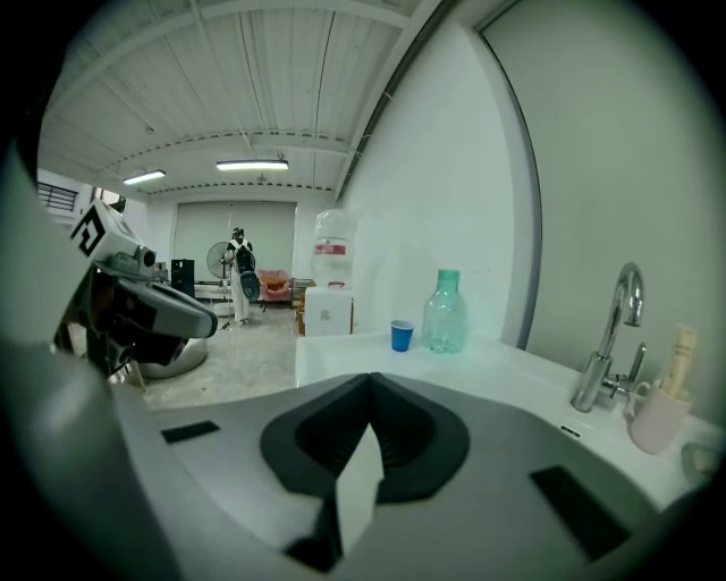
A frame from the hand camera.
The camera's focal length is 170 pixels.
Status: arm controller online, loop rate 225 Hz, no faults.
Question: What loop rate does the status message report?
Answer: 225 Hz

Question: depth from camera for pixel <342, 276>
Use m. Answer in JSON.
Answer: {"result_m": 1.05}

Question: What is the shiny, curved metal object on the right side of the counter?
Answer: A faucet.

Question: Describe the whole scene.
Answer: A wide-angle view from a gripper shows a large indoor room with a white ceiling and a white washbasin counter on the right. A plastic bottle, a cup and a metal faucet are on or around the counter. Farther back there is a water dispenser, a fan, some seating and a standing figure.

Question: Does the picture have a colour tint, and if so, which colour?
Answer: Yes, a slight green tint.

